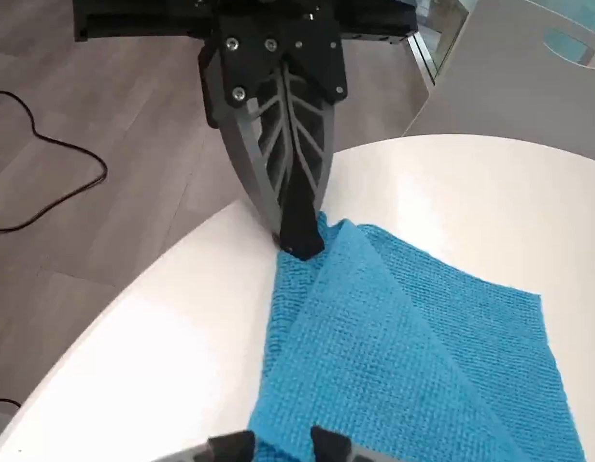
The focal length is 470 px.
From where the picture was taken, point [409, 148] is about 32 centimeters away.
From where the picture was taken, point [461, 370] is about 18 centimeters away.
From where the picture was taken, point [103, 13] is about 17 centimeters away.
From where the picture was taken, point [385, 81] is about 275 centimeters away.
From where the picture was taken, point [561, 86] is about 86 centimeters away.
